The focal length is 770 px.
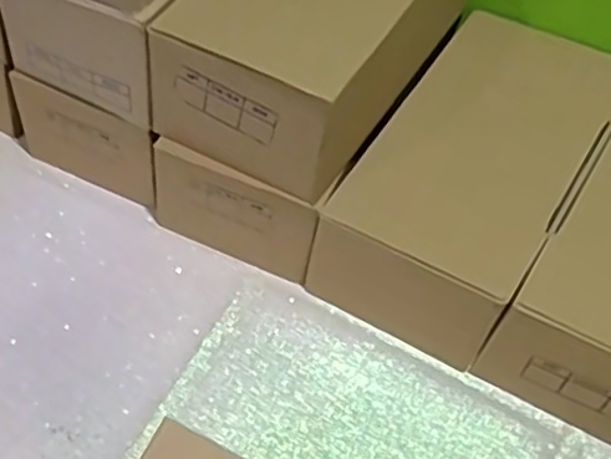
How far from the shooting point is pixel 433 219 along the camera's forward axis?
0.579m

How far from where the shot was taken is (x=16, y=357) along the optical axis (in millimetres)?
582

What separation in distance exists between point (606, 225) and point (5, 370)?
0.453 meters

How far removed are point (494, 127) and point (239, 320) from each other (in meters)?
0.243

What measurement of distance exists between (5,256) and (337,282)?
28.5cm

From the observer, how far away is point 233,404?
56.6cm

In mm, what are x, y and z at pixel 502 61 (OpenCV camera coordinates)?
(153, -132, 689)

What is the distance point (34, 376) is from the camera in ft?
1.878

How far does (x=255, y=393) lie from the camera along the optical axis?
574 mm

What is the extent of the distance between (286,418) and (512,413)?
0.547 ft

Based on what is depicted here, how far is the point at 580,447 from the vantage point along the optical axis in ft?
1.944

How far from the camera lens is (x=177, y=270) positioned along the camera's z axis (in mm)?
641

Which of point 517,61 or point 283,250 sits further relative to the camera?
point 517,61

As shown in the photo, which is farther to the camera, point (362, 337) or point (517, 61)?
point (517, 61)

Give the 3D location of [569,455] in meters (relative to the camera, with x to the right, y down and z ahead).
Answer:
(0.185, 0.165, 0.584)

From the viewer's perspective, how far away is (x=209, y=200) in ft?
2.017

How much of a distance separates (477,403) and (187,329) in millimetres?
226

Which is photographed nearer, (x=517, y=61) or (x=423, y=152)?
(x=423, y=152)

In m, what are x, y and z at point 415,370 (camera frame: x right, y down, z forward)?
(0.081, 0.109, 0.608)

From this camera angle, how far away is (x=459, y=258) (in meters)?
0.559

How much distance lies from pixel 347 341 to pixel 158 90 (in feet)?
0.788
